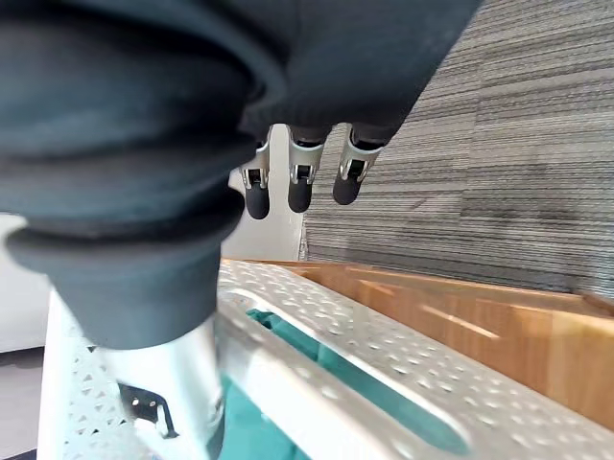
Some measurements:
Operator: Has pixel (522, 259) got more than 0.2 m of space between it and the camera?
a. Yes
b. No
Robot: a.
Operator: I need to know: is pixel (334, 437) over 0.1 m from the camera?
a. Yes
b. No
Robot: b.
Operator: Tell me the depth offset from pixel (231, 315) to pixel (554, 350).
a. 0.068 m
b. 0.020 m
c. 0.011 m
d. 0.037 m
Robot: d.
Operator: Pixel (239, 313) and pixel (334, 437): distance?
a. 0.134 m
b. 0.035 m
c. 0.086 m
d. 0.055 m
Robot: d.
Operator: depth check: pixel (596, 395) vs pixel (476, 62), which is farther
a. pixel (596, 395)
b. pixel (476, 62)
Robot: b.
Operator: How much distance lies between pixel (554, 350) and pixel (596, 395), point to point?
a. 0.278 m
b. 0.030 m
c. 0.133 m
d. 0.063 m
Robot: b.
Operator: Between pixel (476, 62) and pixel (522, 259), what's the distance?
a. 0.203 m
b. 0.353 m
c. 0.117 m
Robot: b.
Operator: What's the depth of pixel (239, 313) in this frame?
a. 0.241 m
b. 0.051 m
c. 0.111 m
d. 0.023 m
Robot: c.
